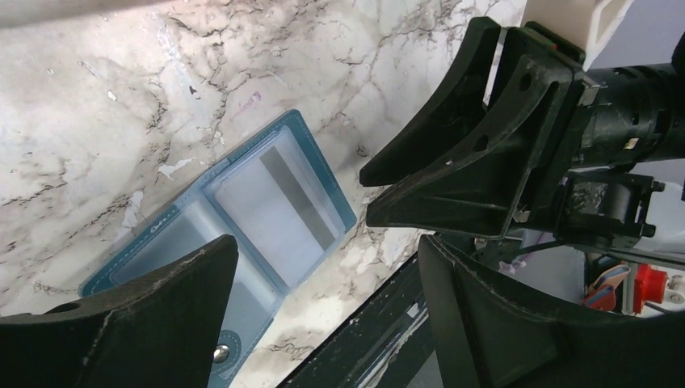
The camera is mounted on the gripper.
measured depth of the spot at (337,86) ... 10.2 in
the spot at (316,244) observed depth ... 9.8 in
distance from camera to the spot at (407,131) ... 8.7 in
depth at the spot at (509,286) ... 3.5 in
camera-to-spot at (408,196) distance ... 7.8 in
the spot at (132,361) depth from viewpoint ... 2.9 in
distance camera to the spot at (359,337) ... 12.3 in
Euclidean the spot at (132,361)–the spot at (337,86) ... 8.8 in
